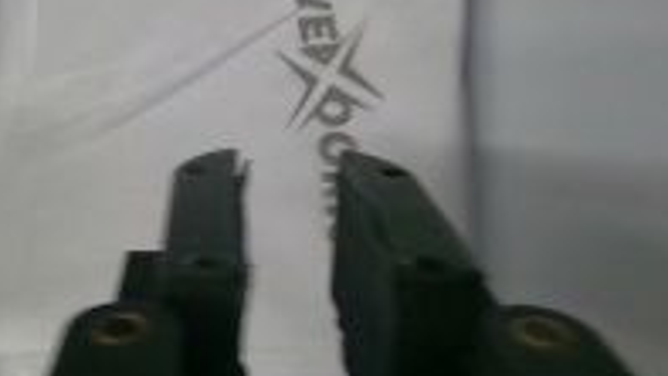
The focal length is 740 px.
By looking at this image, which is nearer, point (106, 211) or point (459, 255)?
point (459, 255)

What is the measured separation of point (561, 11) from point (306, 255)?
69 millimetres

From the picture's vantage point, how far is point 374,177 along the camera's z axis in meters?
0.10

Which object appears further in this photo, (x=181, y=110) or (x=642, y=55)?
(x=181, y=110)

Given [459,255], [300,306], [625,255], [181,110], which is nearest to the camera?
[459,255]

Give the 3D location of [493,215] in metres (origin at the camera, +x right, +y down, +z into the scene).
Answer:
(0.028, 0.005, 0.141)

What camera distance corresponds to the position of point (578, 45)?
14.2 centimetres

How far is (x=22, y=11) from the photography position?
0.25m

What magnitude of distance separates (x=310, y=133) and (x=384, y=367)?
0.315 feet

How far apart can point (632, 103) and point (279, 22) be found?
8.4 centimetres

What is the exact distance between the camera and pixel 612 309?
0.416 feet

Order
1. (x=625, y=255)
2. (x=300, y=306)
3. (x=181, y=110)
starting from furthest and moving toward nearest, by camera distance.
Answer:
(x=181, y=110) → (x=300, y=306) → (x=625, y=255)

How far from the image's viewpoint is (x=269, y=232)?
166 millimetres

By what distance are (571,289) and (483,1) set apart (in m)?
0.06

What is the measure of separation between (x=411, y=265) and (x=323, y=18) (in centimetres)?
11.0

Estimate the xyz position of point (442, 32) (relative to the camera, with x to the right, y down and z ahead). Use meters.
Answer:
(0.022, -0.032, 0.157)

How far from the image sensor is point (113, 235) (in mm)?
193

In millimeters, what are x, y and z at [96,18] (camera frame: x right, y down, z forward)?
(-76, -54, 225)

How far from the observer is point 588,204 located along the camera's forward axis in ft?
0.44

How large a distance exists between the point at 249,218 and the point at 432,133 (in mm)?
46

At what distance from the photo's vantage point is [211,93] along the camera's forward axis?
0.618 feet

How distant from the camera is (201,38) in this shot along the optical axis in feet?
0.65

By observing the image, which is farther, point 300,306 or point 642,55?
point 300,306
